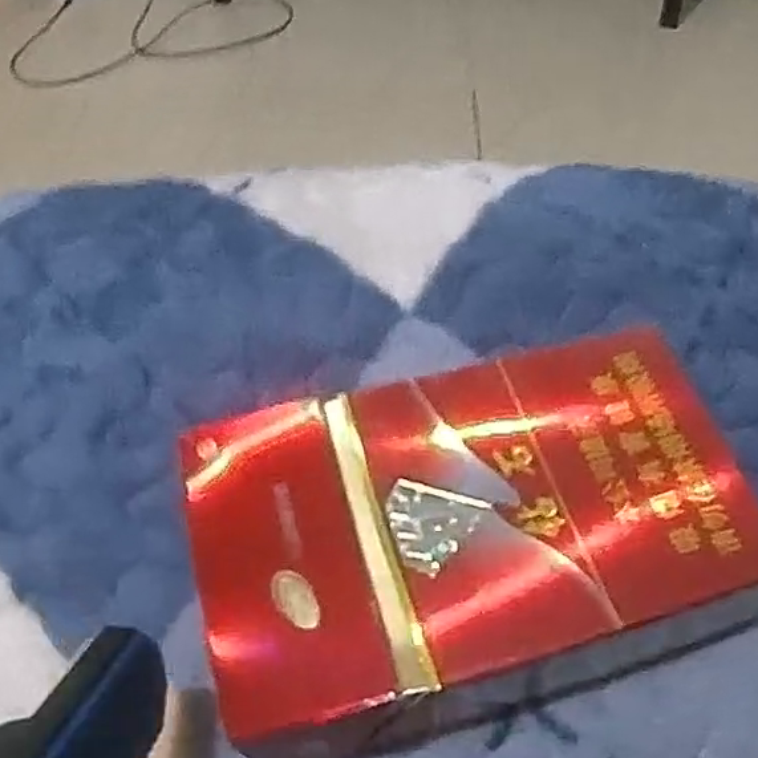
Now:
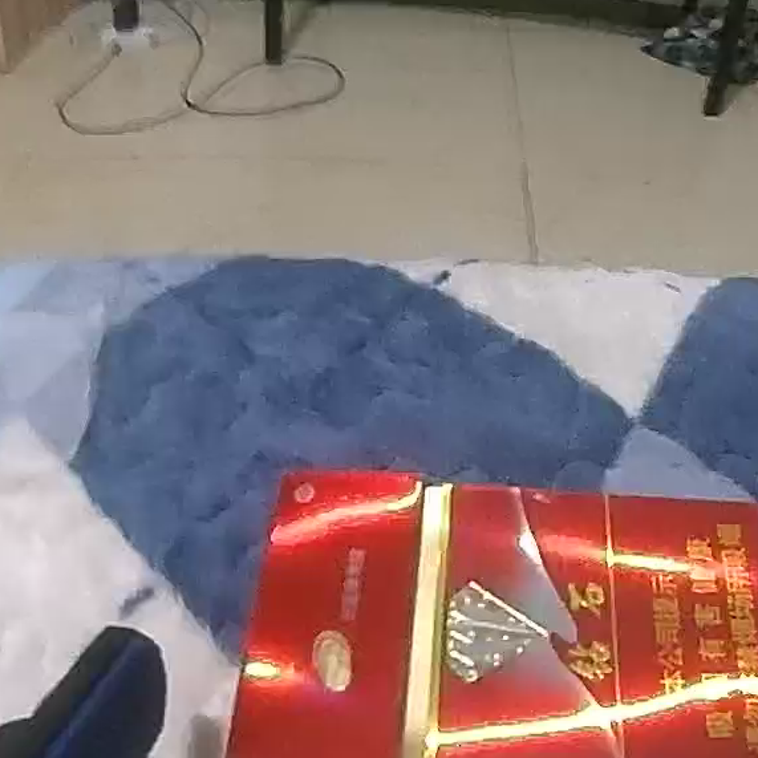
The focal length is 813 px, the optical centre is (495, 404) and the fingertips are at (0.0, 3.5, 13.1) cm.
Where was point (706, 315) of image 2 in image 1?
[508, 201]
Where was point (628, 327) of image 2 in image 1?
[418, 217]
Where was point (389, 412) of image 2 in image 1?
[164, 319]
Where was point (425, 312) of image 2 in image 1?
[217, 222]
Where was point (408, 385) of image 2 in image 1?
[185, 293]
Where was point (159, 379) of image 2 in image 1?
out of view
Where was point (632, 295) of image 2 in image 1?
[432, 186]
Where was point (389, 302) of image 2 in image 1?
[187, 215]
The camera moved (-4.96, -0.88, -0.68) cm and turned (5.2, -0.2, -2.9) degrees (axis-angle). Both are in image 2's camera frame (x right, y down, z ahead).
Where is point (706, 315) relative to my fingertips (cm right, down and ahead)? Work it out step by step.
Same point in image 1: (508, 201)
Lens distortion: small
With the camera's turn undone = (508, 201) rotated by (-5.2, 0.2, 2.9) degrees = (519, 279)
Shift in x = 519 - 706 = -187 px
Pixels from centre = 519 - 495 = 24 px
Depth = (focal length × move right - pixels from centre × move ahead) / shift = (813 × (-4.96) - 24 × (-0.68)) / (-187) = (-4032.48 - (-16.32)) / (-187) = -4016.16 / (-187) = 21.5 cm
Right of the camera ≈ 5.7 cm
Down from the camera ≈ -2.4 cm
Offset = (right, down, depth) - fingertips = (5.7, -2.4, 21.5) - (0.0, 3.5, 13.1) = (5.7, -5.9, 8.4) cm
Between the fingers? no
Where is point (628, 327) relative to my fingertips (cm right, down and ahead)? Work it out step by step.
Same point in image 1: (418, 217)
Lens distortion: small
With the camera's turn undone = (418, 217) rotated by (-5.2, 0.2, 2.9) degrees = (430, 290)
Shift in x = 430 - 628 = -198 px
Pixels from centre = 430 - 495 = -65 px
Depth = (focal length × move right - pixels from centre × move ahead) / shift = (813 × (-4.96) - (-65) × (-0.68)) / (-198) = (-4032.48 - 44.2) / (-198) = -4076.68 / (-198) = 20.6 cm
Right of the camera = (x - centre x) × depth / focal length = (628 - 495) × 20.6 / 813 = 3.4 cm
Down from the camera = (y - centre y) × depth / focal length = (327 - 404) × 20.6 / 813 = -2.0 cm
Offset = (right, down, depth) - fingertips = (3.4, -2.0, 20.6) - (0.0, 3.5, 13.1) = (3.4, -5.5, 7.5) cm
Between the fingers? no
